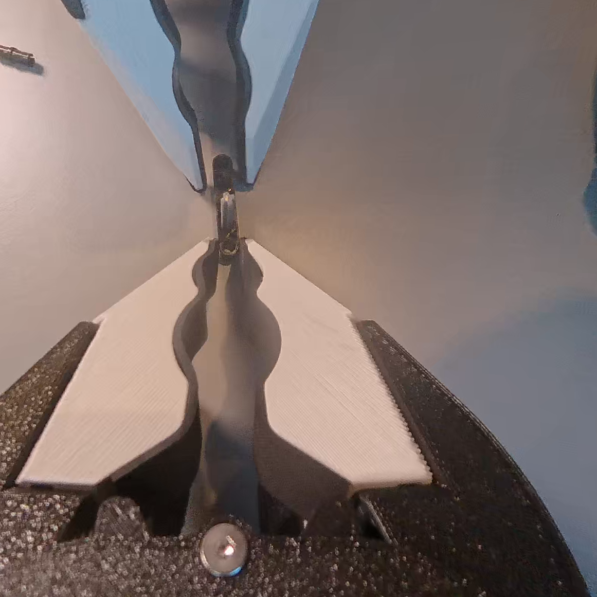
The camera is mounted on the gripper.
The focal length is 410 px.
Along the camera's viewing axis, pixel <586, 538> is 161 mm out.
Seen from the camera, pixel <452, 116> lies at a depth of 182 mm.
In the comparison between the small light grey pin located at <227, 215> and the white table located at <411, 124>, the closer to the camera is the small light grey pin.
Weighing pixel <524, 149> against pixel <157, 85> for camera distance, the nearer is pixel <157, 85>.
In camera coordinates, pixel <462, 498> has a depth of 67 mm.
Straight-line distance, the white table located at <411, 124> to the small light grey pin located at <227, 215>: 87 mm.
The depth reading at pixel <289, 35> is 121 mm.
